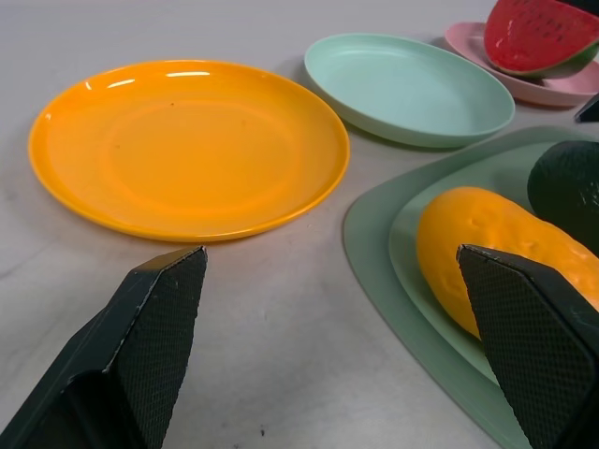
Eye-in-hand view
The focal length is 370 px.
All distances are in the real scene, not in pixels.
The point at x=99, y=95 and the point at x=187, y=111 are 0.06 meters apart.
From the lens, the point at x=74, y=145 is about 0.23 meters away.
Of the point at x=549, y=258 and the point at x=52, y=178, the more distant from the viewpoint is the point at x=52, y=178.
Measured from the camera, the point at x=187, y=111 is 0.28 meters away.
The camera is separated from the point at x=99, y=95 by 0.27 meters.
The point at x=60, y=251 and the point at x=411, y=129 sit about 0.24 meters from each other.
